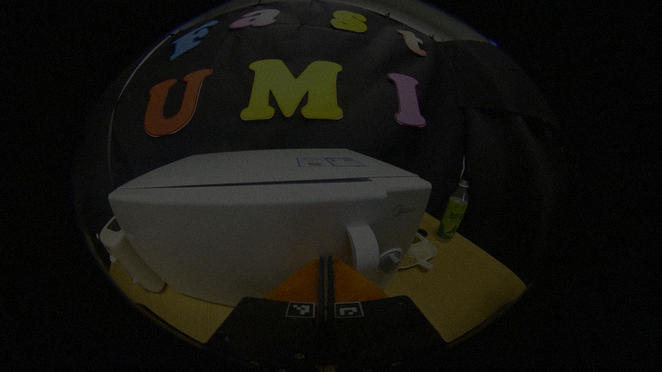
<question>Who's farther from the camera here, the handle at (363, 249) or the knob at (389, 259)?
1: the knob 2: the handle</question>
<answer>1: the knob</answer>
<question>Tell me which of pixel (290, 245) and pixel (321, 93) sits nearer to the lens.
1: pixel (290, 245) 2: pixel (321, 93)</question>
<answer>1: pixel (290, 245)</answer>
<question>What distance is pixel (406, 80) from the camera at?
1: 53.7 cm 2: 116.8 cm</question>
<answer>1: 53.7 cm</answer>
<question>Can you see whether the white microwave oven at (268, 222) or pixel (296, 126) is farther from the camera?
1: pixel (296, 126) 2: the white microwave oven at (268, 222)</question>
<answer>1: pixel (296, 126)</answer>
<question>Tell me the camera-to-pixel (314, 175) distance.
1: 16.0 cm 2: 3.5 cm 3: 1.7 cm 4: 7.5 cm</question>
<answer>1: 16.0 cm</answer>
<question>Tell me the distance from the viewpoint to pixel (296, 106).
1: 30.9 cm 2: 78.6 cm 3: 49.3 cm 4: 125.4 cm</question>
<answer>3: 49.3 cm</answer>
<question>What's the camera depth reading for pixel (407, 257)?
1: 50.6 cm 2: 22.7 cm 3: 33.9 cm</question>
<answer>3: 33.9 cm</answer>
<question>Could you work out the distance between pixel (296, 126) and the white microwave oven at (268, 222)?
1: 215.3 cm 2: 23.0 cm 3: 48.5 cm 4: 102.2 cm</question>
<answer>3: 48.5 cm</answer>
